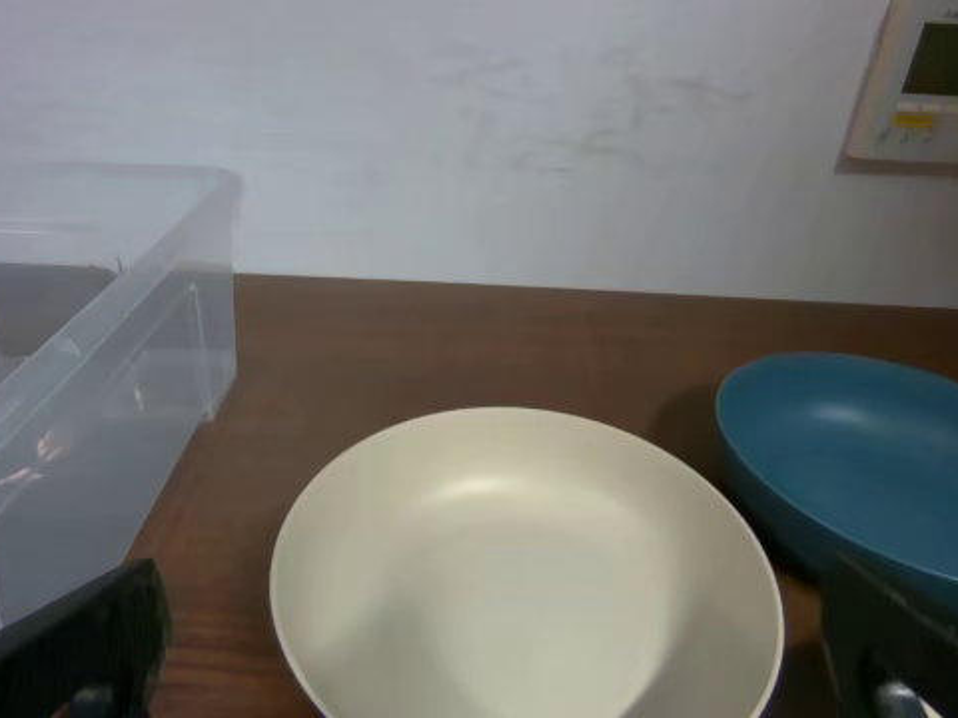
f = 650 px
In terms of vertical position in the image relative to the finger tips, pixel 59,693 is further down.
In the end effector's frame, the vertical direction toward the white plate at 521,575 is down.
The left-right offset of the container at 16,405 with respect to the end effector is 5 inches left.
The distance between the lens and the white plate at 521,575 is 12 inches.
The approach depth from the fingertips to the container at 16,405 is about 4 inches.
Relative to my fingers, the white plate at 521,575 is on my right.
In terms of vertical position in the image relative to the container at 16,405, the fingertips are further down.
